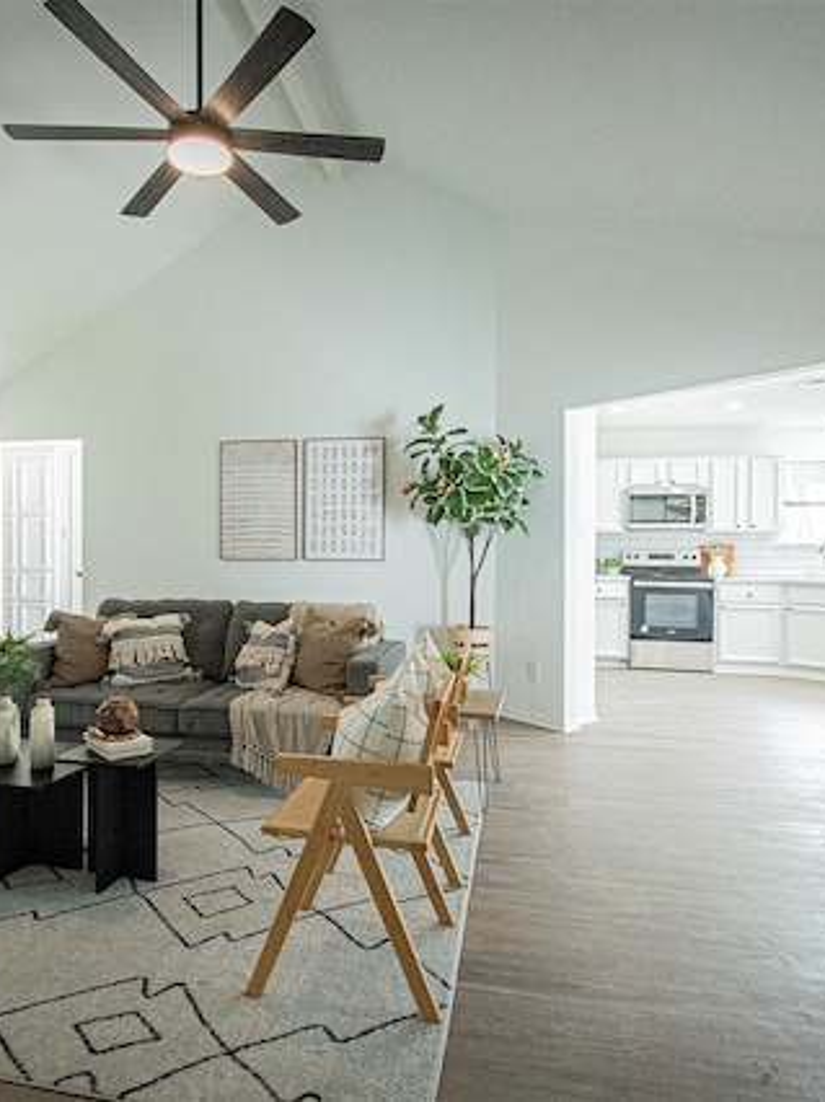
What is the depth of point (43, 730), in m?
2.83
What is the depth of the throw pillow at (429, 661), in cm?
292.8
